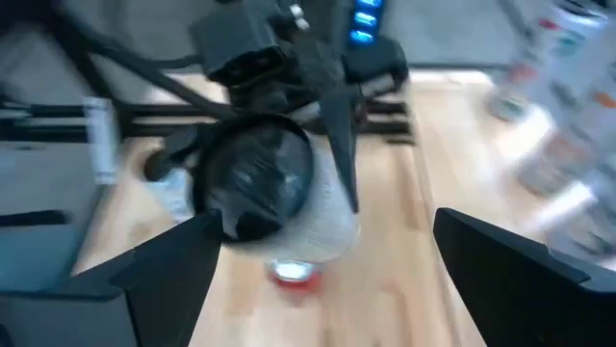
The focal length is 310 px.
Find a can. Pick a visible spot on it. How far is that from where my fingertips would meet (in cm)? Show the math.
Where the fingertips would meet: at (336, 224), depth ≈ 10.9 cm
Can: at (574, 20), depth ≈ 31.7 cm
Ahead = object depth − fingertip depth = 31.7 − 10.9 = 20.8 cm
Right of the fingertips ≈ 26.5 cm
Down from the fingertips ≈ -17.1 cm
Distance = √(ahead² + right² + down²) = √(20.8² + 26.5² + (-17.1)²) = 37.8 cm
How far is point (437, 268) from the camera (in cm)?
46.9
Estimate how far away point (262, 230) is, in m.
0.109
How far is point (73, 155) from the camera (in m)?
0.644
